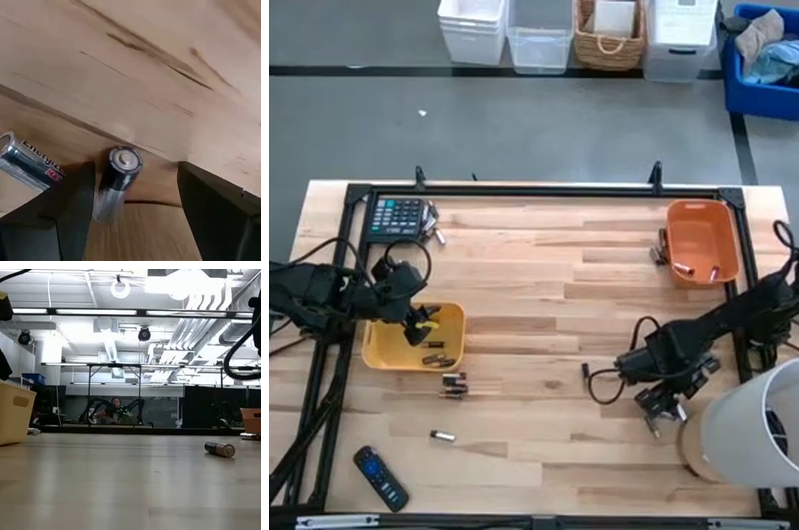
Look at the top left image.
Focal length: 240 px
### hmm, the silvery battery at (117, 173)... left of my hand or right?
[1] right
[2] left
2

